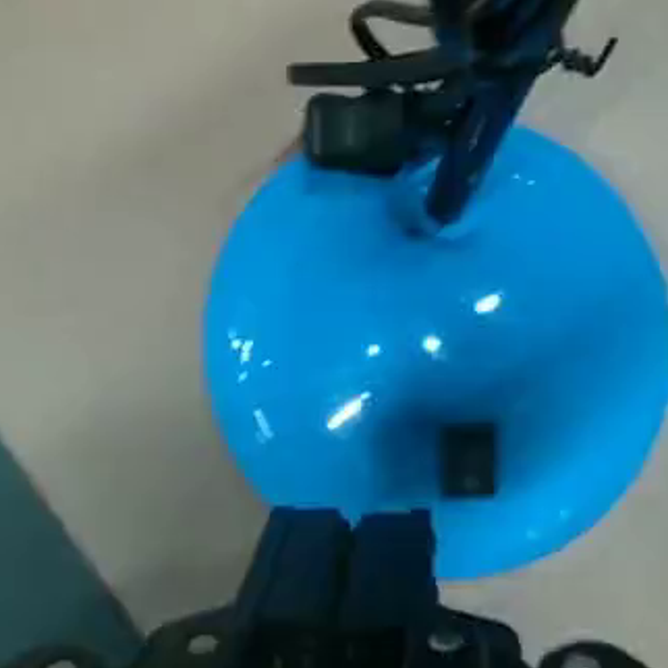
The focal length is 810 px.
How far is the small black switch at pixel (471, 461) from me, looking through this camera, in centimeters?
20.4 centimeters
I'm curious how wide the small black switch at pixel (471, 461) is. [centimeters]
1.4 centimeters
